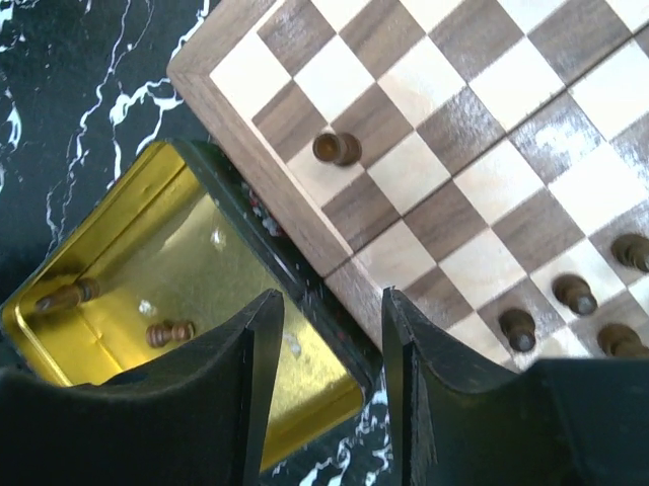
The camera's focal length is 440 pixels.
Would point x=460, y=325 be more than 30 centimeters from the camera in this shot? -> no
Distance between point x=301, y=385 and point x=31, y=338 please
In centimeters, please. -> about 17.0 centimeters
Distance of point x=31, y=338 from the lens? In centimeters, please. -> about 28.2 centimeters
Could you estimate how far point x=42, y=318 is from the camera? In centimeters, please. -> about 29.0 centimeters
